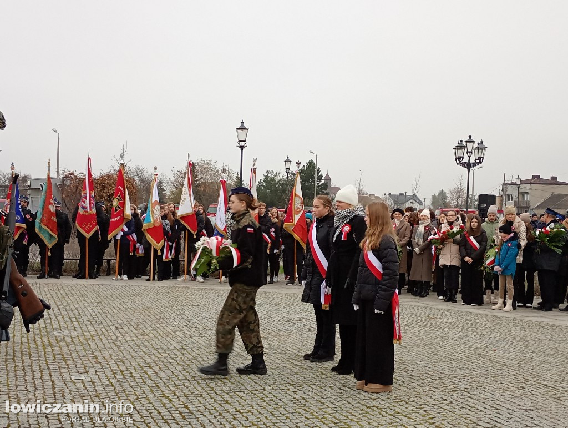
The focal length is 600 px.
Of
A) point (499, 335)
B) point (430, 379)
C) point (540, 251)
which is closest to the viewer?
point (430, 379)

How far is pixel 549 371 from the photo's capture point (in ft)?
24.4

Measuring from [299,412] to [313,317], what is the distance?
5612mm

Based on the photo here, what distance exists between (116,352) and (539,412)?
5098mm

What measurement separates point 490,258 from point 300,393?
8.38m

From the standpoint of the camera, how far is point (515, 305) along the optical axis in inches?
527

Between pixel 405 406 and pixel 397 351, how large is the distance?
251 cm

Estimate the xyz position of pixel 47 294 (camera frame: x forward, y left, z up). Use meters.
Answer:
(13.20, 5.18, -1.76)

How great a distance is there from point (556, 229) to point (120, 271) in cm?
1191

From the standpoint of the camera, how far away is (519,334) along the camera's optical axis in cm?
1005

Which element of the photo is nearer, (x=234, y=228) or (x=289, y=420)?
(x=289, y=420)

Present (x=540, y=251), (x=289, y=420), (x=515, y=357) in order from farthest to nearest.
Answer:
(x=540, y=251) → (x=515, y=357) → (x=289, y=420)

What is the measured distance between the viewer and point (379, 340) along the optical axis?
247 inches

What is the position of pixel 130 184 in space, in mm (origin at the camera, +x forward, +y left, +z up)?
(31922, 8112, 1584)

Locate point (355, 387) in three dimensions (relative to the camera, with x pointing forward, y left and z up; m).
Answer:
(6.50, -0.77, -1.86)

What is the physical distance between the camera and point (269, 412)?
5.55 m

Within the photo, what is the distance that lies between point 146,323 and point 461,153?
16767 mm

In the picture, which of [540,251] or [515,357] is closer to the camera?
[515,357]

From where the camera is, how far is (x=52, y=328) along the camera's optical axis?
9.39m

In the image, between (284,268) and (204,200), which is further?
(204,200)

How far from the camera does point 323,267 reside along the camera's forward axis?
7.61 m

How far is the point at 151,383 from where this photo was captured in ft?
21.1

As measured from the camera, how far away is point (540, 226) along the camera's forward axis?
16.8 meters
